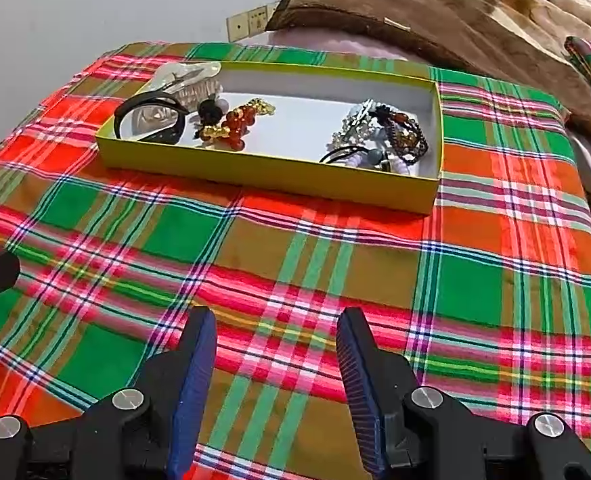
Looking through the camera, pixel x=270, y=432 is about 190 millimetres away.
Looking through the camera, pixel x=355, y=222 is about 283 millimetres away.
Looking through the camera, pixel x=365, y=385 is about 89 millimetres away.
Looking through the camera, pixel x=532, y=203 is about 289 millimetres away.
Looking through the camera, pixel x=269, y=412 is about 197 millimetres away.
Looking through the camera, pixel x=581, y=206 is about 285 millimetres away.
